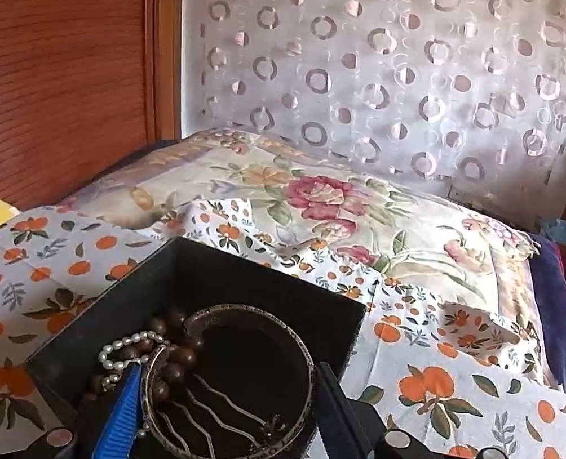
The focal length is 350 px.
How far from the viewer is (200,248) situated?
0.682ft

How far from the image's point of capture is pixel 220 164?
1130 mm

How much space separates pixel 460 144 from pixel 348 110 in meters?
0.655

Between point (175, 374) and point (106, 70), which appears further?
point (106, 70)

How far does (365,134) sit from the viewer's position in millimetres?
1908

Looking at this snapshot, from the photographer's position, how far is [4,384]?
0.152 meters

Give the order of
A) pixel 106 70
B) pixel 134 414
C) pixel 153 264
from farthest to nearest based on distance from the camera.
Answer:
pixel 106 70, pixel 153 264, pixel 134 414

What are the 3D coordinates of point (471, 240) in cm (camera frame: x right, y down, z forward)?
(59.0, 1.3, 97.4)

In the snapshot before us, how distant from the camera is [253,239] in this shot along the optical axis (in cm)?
72.9

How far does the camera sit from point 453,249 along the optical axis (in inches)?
35.75

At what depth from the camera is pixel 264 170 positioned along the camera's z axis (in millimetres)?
1168

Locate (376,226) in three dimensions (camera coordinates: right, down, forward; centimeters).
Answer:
(26.2, -1.3, 95.3)

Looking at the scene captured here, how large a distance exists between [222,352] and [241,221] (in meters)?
0.633

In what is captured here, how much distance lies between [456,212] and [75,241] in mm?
1150

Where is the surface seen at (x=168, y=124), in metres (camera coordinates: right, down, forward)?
(-0.709, -0.699, 2.101)

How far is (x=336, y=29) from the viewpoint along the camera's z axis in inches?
65.86

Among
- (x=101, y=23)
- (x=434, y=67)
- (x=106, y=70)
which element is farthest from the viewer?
(x=434, y=67)

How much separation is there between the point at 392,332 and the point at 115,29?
3.795 ft

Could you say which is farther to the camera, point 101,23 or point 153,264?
point 101,23

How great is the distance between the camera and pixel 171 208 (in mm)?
860

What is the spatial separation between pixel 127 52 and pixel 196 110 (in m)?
1.200

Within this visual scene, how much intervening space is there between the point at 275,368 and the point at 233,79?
6.880 ft

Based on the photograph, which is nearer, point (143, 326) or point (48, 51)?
point (143, 326)
